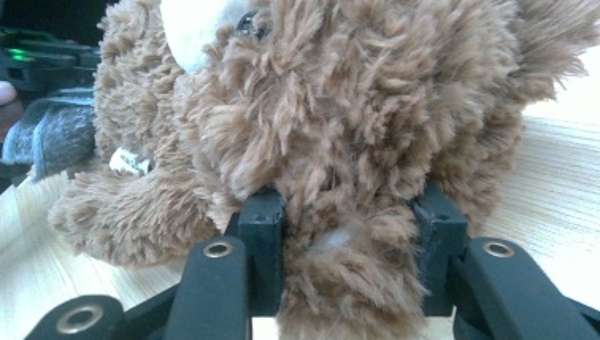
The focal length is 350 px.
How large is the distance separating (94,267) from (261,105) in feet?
0.817

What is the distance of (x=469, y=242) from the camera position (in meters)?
0.072

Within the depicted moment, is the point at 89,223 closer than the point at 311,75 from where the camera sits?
No

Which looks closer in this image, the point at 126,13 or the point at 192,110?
the point at 192,110

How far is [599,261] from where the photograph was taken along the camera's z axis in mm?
109

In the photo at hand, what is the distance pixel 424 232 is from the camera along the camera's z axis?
7.5 centimetres

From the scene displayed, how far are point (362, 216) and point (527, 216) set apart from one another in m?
0.086

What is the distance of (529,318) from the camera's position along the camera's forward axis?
0.167 feet

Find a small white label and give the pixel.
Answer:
[130, 164]

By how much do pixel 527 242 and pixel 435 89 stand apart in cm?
8.1

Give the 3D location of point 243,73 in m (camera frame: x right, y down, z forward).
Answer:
(-0.013, -0.023, 0.083)

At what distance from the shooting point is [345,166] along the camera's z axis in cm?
7.9

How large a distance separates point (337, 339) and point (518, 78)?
7.8cm

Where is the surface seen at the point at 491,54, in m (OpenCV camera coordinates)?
(0.045, -0.027, 0.079)

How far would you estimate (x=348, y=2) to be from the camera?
7.6 cm

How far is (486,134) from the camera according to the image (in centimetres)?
8.9

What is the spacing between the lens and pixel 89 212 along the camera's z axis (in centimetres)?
17.1
